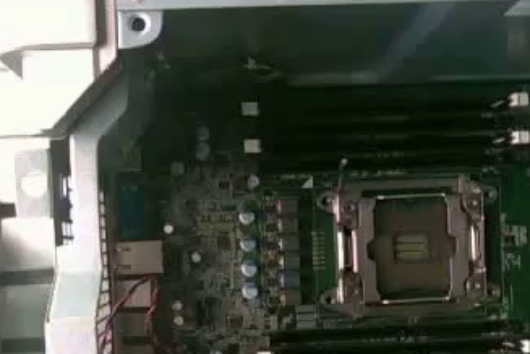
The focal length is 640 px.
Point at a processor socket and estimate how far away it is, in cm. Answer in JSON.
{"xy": [412, 236], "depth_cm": 36.0}
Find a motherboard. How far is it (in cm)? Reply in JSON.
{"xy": [383, 289], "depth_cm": 36.0}
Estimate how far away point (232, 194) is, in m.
0.357
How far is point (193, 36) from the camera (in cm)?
25.9
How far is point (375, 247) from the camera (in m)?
0.360
